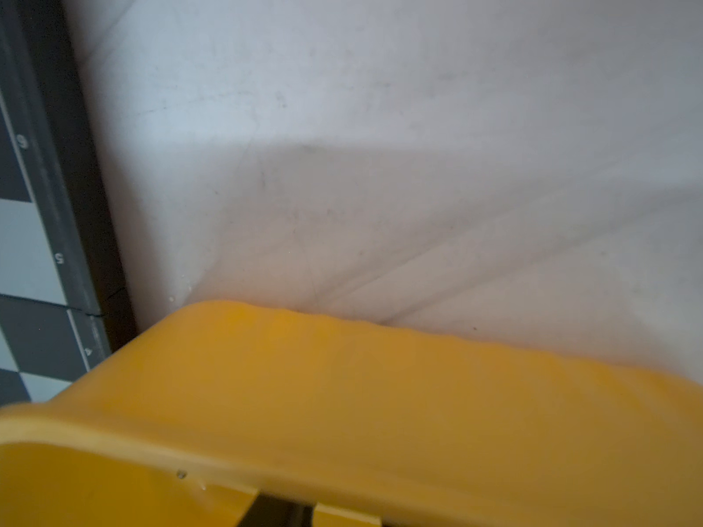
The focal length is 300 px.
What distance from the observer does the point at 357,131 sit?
0.089m

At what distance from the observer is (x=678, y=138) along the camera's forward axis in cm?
8.0

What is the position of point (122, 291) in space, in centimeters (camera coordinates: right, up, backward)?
(-9.2, -1.0, -11.6)

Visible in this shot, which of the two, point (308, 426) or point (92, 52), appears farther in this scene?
point (92, 52)

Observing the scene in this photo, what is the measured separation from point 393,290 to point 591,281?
0.064 m

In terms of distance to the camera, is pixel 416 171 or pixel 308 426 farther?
pixel 416 171

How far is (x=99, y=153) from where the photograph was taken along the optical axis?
0.101 metres

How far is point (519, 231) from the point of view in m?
0.095

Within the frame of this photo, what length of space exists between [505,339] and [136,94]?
0.149 metres

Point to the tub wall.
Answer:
[344, 388]

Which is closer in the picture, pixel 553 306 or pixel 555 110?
pixel 555 110

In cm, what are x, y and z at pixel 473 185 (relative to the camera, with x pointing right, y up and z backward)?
(3.7, 2.3, -9.1)

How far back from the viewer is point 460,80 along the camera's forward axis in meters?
0.080

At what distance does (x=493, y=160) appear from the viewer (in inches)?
3.43

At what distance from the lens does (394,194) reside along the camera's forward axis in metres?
0.095

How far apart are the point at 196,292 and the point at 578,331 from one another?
143 mm

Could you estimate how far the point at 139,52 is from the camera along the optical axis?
0.086 m

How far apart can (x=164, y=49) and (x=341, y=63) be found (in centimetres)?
5.5
